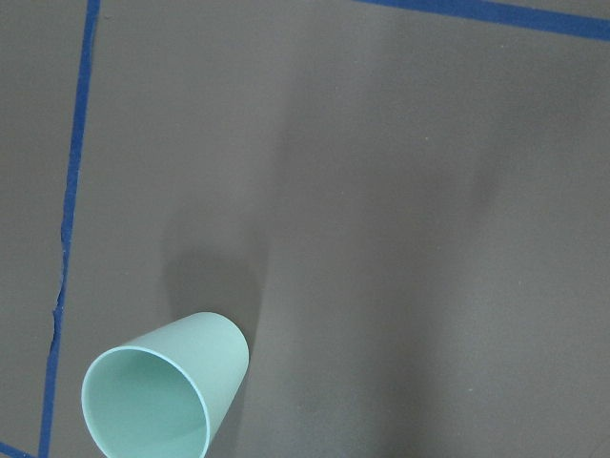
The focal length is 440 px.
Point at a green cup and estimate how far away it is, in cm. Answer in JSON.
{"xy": [159, 391], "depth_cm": 28.0}
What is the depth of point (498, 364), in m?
0.263
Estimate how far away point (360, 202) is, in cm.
26.9
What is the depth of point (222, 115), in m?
0.282
